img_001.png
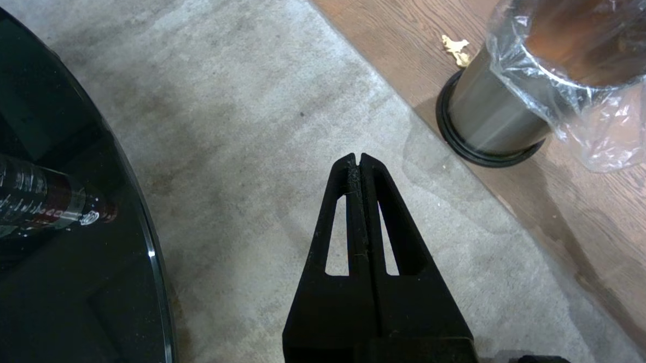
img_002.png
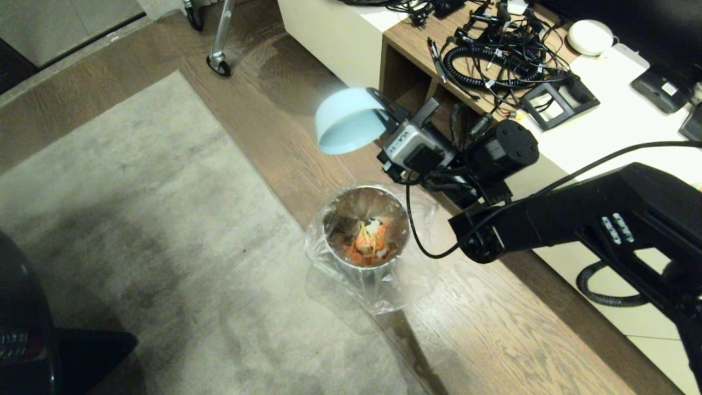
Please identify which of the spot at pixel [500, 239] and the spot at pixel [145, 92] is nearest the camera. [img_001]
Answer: The spot at pixel [500, 239]
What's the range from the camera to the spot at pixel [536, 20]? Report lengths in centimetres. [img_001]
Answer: About 59.1 cm
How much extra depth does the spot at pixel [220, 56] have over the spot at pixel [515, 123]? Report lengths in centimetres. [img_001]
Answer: About 22.8 cm
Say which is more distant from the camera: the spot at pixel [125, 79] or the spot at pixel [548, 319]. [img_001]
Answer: The spot at pixel [125, 79]
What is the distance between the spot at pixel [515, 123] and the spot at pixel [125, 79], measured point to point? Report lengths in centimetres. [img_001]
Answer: About 81.6 cm
